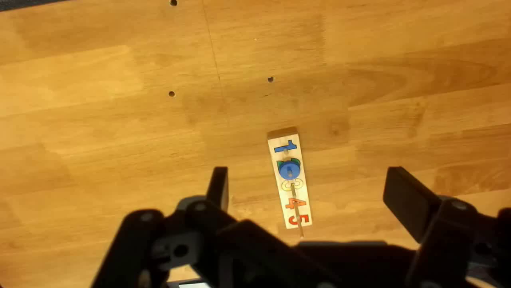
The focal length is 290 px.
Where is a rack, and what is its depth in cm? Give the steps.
Position in the image: (284, 196)
Opposite edges: (277, 186), (306, 181)
Apparent size = √((306 − 277)² + (186 − 181)²) = 29 px
True size ≈ 5.4 cm
Distance from the camera = focal length × true size / apparent size = 290 × 5.4 / 29 = 54.0 cm
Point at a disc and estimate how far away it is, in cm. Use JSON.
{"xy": [288, 171], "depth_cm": 53.0}
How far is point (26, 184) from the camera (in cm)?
55.4
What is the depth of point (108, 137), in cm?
50.9
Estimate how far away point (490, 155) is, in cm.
54.1
